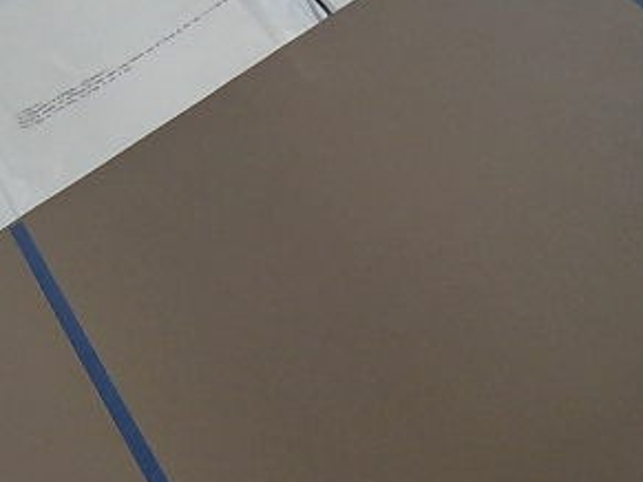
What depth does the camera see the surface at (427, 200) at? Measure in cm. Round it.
61cm
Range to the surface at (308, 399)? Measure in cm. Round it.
56cm
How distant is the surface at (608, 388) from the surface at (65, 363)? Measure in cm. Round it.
31cm
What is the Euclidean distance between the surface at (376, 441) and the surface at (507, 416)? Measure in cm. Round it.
7cm
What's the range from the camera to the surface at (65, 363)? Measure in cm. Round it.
60cm
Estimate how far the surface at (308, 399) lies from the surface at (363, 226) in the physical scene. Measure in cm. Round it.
11cm
